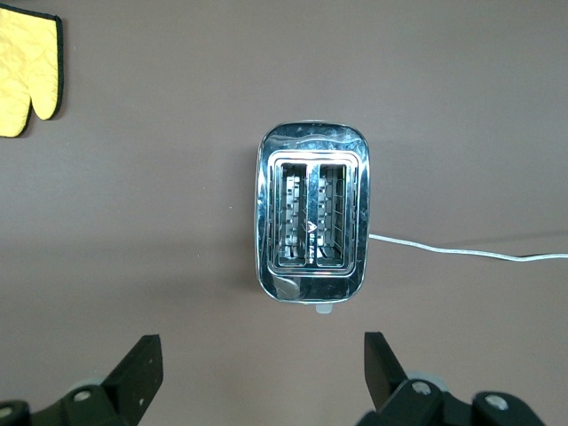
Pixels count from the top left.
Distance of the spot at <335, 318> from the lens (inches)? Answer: 26.0 inches
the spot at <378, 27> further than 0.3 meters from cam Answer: yes
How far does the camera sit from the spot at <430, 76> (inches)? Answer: 24.5 inches
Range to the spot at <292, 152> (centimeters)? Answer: 45.4 centimeters
